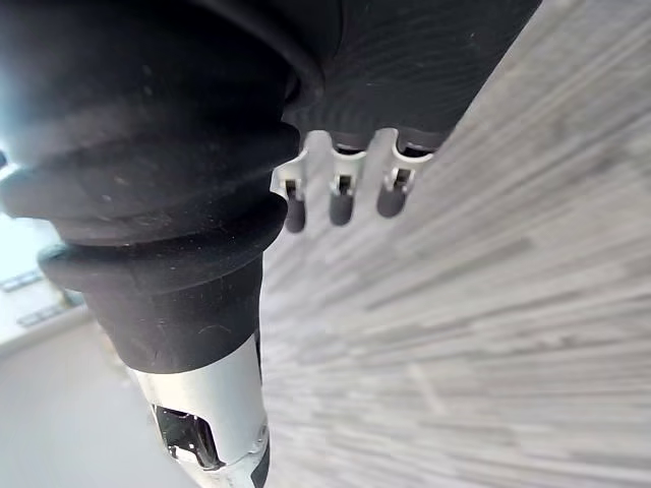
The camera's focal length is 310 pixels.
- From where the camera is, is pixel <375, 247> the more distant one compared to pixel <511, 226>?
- Yes.
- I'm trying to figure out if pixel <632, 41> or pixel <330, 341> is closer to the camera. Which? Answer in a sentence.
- Between pixel <632, 41> and pixel <330, 341>, the one that comes first in depth is pixel <632, 41>.
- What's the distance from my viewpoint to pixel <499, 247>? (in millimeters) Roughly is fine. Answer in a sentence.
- From where the picture was taken, pixel <499, 247> is about 542 millimetres away.
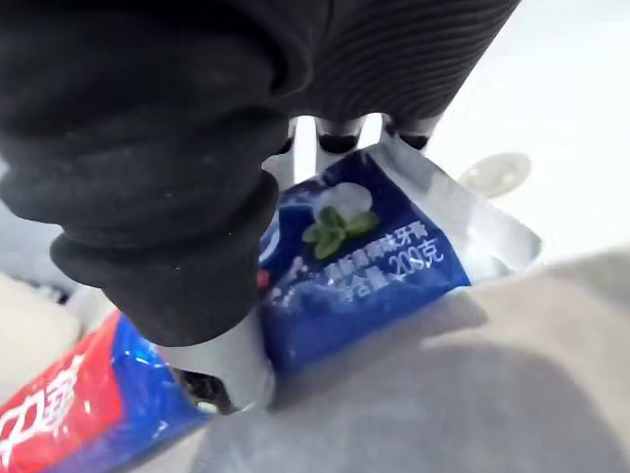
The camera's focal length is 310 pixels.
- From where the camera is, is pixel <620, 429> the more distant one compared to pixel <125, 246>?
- Yes.
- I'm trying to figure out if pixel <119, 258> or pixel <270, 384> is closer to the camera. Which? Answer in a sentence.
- Between pixel <119, 258> and pixel <270, 384>, the one that comes first in depth is pixel <119, 258>.
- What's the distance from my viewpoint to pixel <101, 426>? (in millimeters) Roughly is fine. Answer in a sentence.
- From where the picture was taken, pixel <101, 426> is about 113 millimetres away.
